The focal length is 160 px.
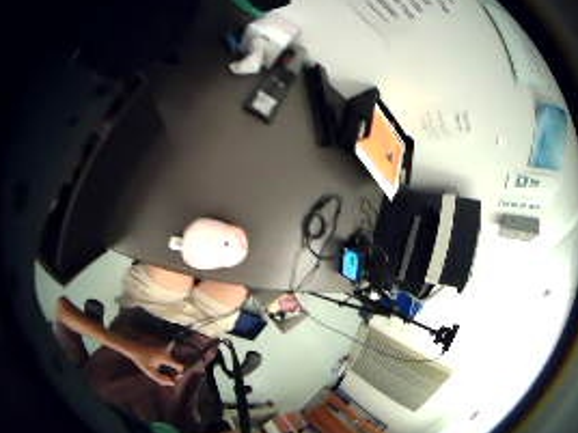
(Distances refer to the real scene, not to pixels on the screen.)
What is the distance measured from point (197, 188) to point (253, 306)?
4.133 feet

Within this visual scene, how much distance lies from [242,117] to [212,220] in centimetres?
28.3

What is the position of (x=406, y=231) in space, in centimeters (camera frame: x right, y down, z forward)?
(70.5, 10.2, 84.4)

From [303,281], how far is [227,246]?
1.077 ft

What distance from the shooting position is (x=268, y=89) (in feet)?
1.257

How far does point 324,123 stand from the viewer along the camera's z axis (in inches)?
19.29

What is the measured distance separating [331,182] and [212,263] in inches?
17.42

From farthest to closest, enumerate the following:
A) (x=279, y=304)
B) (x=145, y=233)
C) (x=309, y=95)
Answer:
1. (x=279, y=304)
2. (x=309, y=95)
3. (x=145, y=233)

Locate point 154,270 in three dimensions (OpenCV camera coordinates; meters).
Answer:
(-0.421, 0.177, 0.406)

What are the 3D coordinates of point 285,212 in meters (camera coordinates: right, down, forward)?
(-0.010, -0.012, 0.477)

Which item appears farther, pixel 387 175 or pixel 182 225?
pixel 387 175

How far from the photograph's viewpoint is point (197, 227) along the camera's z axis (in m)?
0.305

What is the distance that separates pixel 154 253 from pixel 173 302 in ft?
0.799

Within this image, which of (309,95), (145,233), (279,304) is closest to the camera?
(145,233)

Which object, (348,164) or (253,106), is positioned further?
(348,164)

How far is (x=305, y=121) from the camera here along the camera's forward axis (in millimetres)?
473

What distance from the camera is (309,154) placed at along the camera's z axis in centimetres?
49.5

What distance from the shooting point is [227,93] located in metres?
0.349

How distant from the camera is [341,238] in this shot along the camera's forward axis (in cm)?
60.7

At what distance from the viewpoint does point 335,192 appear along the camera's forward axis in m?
0.564

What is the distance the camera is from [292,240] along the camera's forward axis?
1.637 feet

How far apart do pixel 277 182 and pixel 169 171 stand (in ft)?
0.925

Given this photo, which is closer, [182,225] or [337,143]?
[182,225]
